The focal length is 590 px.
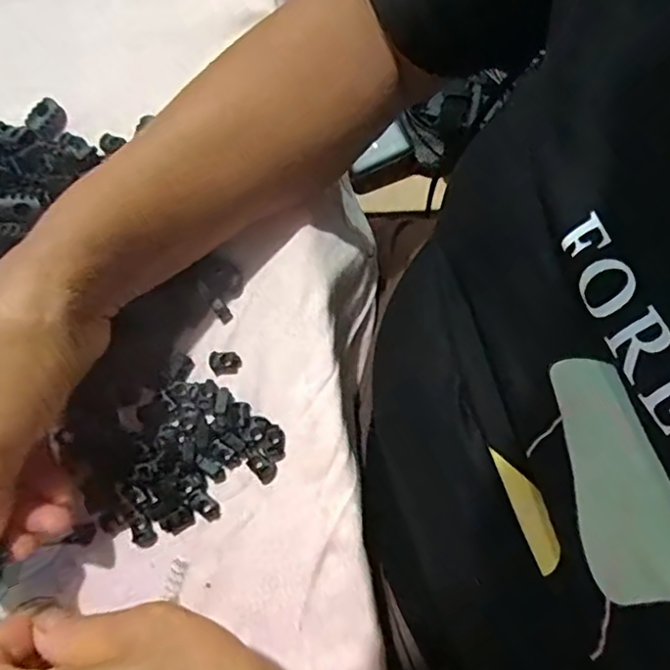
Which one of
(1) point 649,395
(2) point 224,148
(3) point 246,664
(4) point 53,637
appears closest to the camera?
(1) point 649,395

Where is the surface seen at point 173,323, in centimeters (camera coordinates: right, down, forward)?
(-8.9, -0.8, 34.2)

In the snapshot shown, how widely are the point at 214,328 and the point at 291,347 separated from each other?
0.147ft

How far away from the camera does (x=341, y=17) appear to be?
0.302 m

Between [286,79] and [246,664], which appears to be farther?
[286,79]

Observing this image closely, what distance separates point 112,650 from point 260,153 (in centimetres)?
21.9

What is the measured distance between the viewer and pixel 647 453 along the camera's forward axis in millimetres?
178

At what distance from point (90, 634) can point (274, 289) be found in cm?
17.8

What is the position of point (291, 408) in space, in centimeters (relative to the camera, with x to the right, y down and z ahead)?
(-2.2, 3.8, 32.3)

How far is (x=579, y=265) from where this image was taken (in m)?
0.191

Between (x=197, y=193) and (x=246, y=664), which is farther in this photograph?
(x=197, y=193)

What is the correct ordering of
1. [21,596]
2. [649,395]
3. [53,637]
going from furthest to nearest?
[21,596], [53,637], [649,395]

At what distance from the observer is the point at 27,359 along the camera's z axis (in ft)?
0.815

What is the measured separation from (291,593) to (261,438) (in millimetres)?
77

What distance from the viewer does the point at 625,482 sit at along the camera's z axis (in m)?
0.185

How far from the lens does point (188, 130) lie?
0.931 ft

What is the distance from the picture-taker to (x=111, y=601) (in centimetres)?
31.7

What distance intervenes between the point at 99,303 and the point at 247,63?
13.8 cm

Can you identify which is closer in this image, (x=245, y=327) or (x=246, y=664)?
(x=246, y=664)

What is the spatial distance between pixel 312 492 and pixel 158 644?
4.12 inches

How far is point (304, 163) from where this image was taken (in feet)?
1.025

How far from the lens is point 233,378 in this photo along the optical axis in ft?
1.082

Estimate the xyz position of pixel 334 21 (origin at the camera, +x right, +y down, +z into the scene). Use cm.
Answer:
(0.0, -16.4, 30.1)
